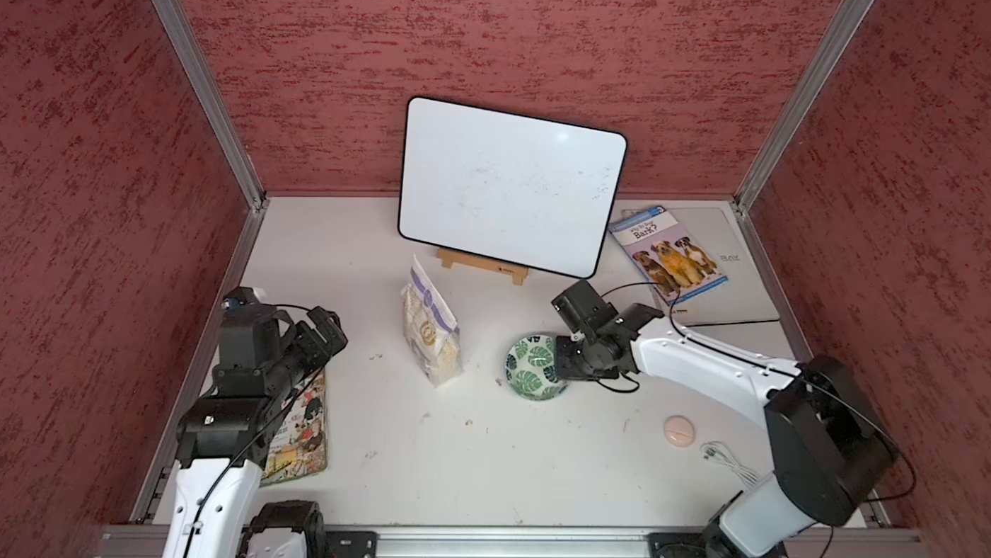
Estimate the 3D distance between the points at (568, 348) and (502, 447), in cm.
21.1
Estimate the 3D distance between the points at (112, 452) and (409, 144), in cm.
70.2
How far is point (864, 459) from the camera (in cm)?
46.2
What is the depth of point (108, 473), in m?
0.778
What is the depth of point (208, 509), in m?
0.451
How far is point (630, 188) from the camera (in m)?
1.257
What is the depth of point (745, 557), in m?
0.634
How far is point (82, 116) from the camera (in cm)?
72.4
